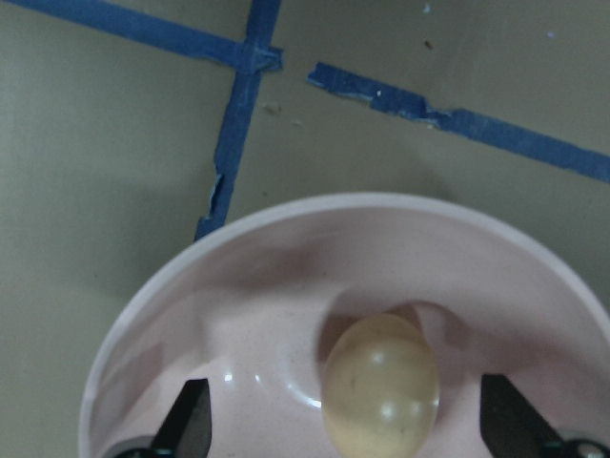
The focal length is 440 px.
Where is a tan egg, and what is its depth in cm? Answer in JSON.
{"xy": [381, 385], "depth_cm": 14.8}
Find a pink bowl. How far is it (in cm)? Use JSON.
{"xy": [237, 285], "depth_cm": 16.3}
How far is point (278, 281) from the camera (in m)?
0.168
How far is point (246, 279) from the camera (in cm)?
16.3
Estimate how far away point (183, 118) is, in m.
0.162
